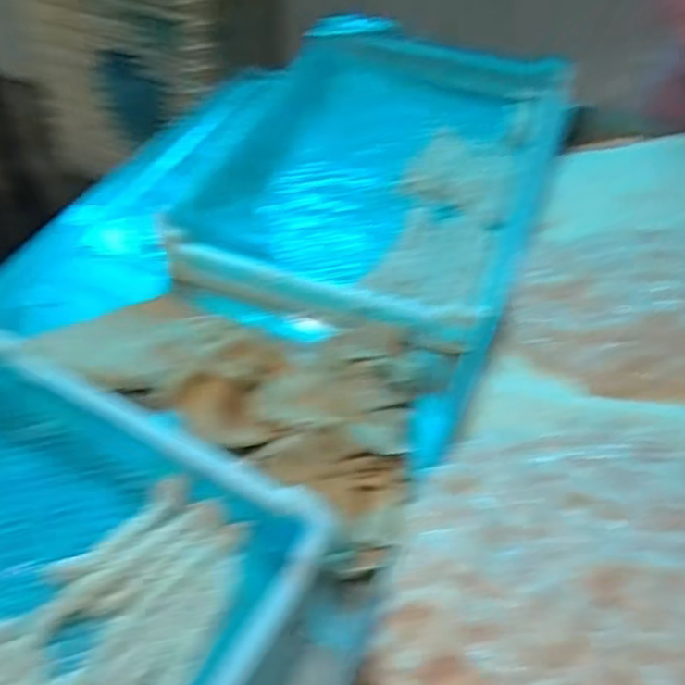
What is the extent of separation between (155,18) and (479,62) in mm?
1116

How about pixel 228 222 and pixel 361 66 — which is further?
pixel 361 66

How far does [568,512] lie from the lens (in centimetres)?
48.0

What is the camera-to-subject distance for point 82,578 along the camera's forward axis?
534mm

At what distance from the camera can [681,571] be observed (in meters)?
0.428

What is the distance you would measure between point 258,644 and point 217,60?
181.9cm

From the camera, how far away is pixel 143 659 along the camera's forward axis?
49.3 centimetres

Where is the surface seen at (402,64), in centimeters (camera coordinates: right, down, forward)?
(10.0, -46.4, 117.6)

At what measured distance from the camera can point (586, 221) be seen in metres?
0.738

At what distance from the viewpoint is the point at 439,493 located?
0.508 m

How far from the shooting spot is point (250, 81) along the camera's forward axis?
1.165 meters

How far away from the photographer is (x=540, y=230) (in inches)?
30.18

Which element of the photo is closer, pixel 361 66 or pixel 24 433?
pixel 24 433

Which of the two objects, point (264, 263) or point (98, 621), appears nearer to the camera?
point (98, 621)

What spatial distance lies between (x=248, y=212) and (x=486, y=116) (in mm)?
428

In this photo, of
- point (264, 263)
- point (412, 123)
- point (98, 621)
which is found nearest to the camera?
point (98, 621)

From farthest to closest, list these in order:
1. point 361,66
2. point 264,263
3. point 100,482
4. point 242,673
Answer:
1. point 361,66
2. point 264,263
3. point 100,482
4. point 242,673

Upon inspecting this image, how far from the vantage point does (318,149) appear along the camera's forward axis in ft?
3.262

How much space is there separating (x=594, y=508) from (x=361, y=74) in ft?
2.895

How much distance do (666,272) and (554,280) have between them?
0.329 ft

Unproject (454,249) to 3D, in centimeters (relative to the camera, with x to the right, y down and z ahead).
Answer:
(13.1, -10.8, 82.0)

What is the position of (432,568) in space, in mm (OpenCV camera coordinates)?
(60, 149, 462)

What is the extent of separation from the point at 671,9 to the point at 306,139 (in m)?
0.508
